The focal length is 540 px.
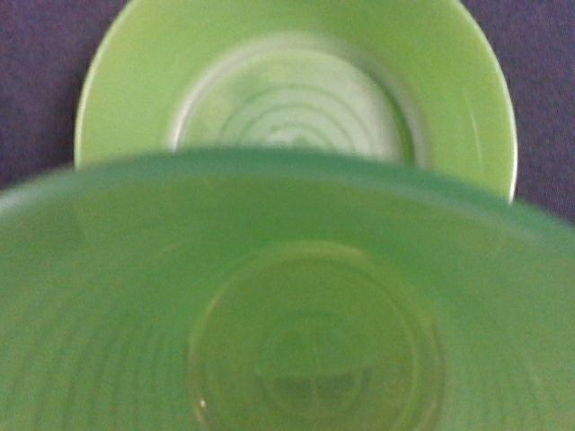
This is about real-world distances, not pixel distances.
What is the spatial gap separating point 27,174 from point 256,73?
88mm

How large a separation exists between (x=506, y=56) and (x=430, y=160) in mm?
48

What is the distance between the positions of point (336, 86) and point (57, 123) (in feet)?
0.323

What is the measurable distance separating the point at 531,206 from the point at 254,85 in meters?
0.105

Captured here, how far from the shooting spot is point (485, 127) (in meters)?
0.166

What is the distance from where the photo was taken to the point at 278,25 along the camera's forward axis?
0.591ft

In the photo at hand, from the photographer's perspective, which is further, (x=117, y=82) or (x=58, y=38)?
(x=58, y=38)

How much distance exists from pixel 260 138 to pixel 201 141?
0.068 ft

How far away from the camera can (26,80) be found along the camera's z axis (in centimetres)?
19.4

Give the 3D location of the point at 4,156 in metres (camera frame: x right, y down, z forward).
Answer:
(-0.100, -0.021, 0.193)

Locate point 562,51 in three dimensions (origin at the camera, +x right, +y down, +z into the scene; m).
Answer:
(0.095, -0.057, 0.192)

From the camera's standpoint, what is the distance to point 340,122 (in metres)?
0.190

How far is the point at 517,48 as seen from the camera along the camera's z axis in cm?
19.2

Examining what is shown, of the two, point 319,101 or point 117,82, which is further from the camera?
point 319,101

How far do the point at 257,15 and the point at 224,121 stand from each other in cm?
3.6

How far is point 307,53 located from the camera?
0.613 ft

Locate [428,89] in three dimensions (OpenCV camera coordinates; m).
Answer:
(0.045, -0.041, 0.176)

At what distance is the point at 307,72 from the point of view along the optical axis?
7.42 inches

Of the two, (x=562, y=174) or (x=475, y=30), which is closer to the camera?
(x=475, y=30)

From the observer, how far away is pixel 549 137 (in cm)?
19.2

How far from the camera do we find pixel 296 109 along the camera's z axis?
0.189m
